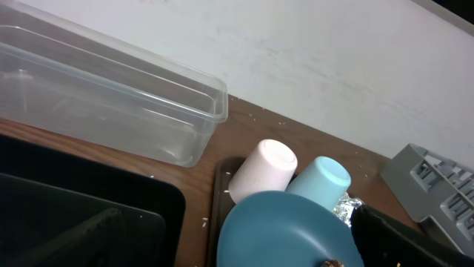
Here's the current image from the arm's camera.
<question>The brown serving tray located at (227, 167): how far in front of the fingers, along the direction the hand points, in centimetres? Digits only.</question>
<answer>24.3</answer>
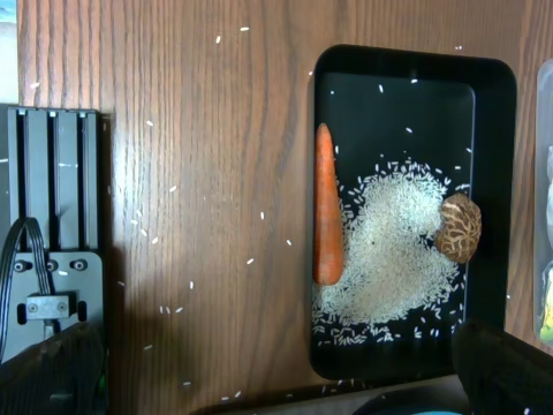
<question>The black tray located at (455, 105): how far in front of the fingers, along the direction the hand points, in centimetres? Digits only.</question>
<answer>29.1</answer>
